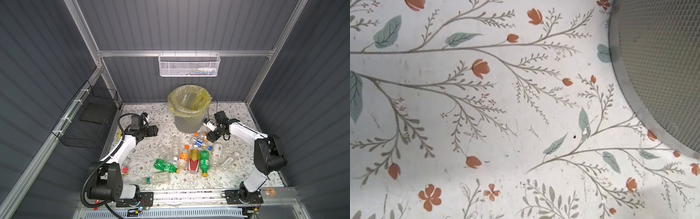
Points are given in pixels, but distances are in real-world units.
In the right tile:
the point at [545, 92] → the point at [625, 50] length: 3.3 inches
the point at [545, 92] or the point at [421, 181] farther away: the point at [545, 92]
estimated depth of the point at [580, 111]: 10.1 inches
range to the point at [625, 50]: 10.6 inches
